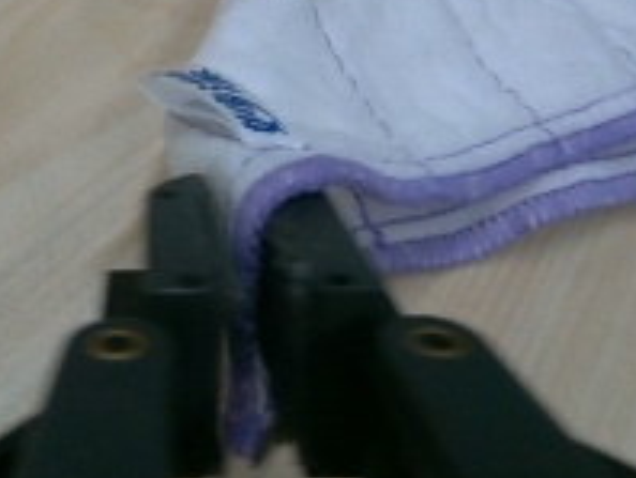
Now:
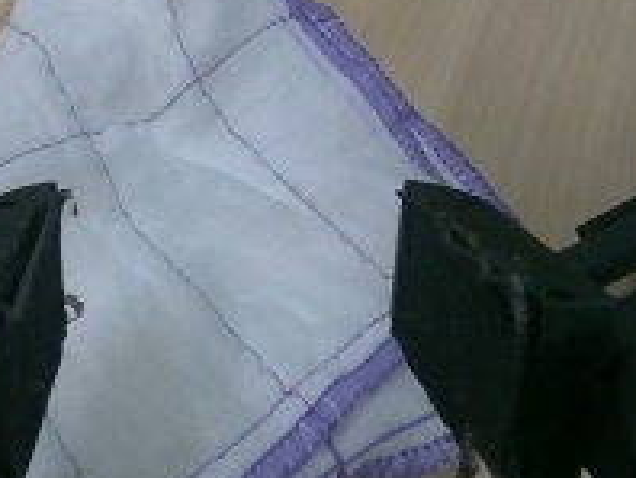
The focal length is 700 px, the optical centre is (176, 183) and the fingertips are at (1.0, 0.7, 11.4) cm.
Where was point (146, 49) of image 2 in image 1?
out of view
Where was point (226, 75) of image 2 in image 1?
out of view
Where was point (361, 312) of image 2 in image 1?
out of view
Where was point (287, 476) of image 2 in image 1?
out of view
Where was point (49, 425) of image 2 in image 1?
[471, 54]
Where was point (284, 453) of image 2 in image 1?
out of view
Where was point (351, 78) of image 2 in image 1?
out of view
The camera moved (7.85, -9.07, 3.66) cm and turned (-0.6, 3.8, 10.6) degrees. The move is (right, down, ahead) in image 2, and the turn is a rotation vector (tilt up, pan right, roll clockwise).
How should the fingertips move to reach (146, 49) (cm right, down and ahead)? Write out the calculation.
In image 1: out of view, so can't triangulate
Depth ≈ 19.5 cm
Right of the camera = (x − centre x) × depth ÷ focal length = (146 − 176) × 19.5 ÷ 700 = -0.8 cm
Down from the camera = (y − centre y) × depth ÷ focal length = (49 − 183) × 19.5 ÷ 700 = -3.7 cm
Offset = (right, down, depth) − fingertips = (-0.8, -3.7, 19.5) − (1.0, 0.7, 11.4) = (-1.8, -4.4, 8.1) cm
Would the fingertips close on that exact spot? no
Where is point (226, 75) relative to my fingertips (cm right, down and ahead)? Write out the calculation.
In image 1: out of view, so can't triangulate
Depth ≈ 19.7 cm
Right of the camera = (x − centre x) × depth ÷ focal length = (226 − 176) × 19.7 ÷ 700 = 1.4 cm
Down from the camera = (y − centre y) × depth ÷ focal length = (75 − 183) × 19.7 ÷ 700 = -3.0 cm
Offset = (right, down, depth) − fingertips = (1.4, -3.0, 19.7) − (1.0, 0.7, 11.4) = (0.4, -3.7, 8.3) cm
Would the fingertips close on that exact spot? no
